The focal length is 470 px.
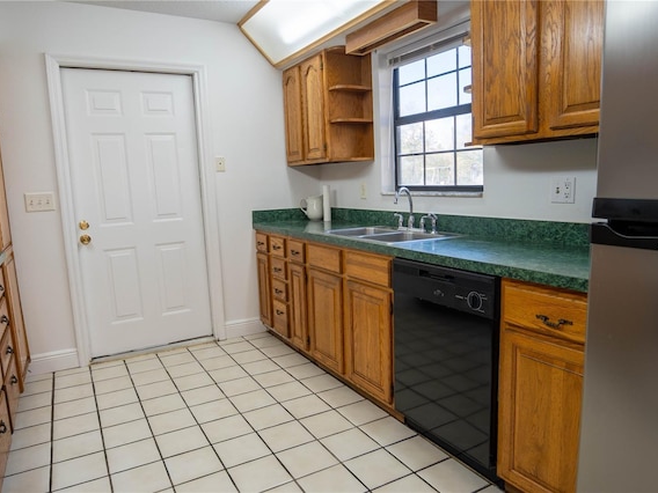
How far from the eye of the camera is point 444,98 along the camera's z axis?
277 cm

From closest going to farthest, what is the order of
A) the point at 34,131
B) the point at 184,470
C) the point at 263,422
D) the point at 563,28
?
the point at 563,28 → the point at 184,470 → the point at 263,422 → the point at 34,131

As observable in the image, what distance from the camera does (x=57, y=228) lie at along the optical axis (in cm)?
310

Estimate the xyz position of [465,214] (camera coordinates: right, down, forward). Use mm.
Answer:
(733, -172, 2531)

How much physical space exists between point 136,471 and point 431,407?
4.24ft

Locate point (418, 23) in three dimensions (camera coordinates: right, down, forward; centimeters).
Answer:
(46, -115, 241)

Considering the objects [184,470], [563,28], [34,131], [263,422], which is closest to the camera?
[563,28]

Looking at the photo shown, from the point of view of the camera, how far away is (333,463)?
2012 millimetres

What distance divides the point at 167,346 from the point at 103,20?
231 centimetres

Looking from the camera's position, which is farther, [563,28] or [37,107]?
[37,107]

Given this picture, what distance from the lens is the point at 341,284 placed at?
2.61m

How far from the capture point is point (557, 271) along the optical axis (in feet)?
4.83

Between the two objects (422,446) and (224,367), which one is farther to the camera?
(224,367)

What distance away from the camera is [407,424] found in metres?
2.29

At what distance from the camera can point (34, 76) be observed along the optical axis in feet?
9.69

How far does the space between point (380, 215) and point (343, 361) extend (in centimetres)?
105

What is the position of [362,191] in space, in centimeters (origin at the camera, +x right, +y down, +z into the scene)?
(24, -40, 340)

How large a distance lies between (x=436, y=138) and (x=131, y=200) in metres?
2.14

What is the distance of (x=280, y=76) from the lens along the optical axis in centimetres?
371

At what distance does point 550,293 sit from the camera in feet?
4.87

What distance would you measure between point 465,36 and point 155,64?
2.10m

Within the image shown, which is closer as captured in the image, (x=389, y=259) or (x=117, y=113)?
(x=389, y=259)

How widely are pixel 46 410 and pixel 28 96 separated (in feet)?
6.26
